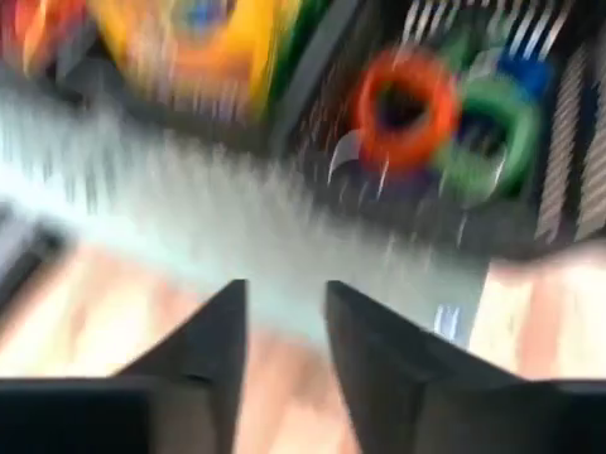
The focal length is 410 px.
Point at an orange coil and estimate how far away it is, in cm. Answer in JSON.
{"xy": [397, 149], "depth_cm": 18.4}
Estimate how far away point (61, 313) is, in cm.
35.7
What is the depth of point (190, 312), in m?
0.340
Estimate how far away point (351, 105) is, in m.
0.205
